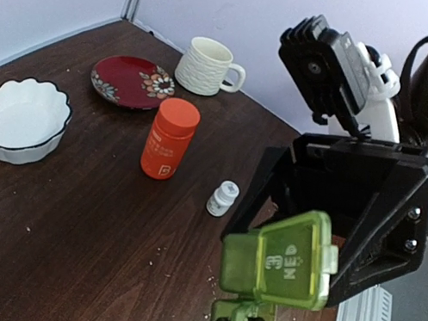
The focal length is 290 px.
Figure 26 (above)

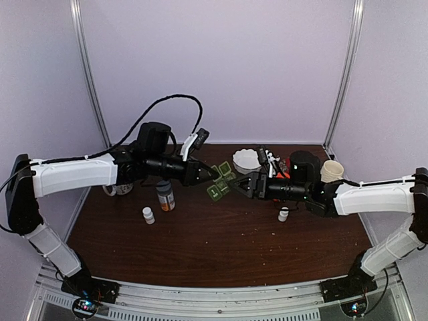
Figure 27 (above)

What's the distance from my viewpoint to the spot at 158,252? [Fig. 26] The depth of the spot at 158,252 is 33.4 cm.
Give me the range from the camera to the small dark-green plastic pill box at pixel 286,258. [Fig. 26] The z-distance from the camera to the small dark-green plastic pill box at pixel 286,258 is 9.5 cm.
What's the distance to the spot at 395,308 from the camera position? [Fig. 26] The photo places the spot at 395,308 at a depth of 41.3 cm.
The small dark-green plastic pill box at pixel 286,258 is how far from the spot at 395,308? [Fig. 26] From the spot at 395,308 to the small dark-green plastic pill box at pixel 286,258 it is 50.3 cm.
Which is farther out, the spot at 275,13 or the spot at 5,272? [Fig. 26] Measured from the camera, the farther of the spot at 275,13 and the spot at 5,272 is the spot at 275,13.
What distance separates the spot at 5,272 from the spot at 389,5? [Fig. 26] The Euclidean distance from the spot at 5,272 to the spot at 389,5 measures 75.5 cm.
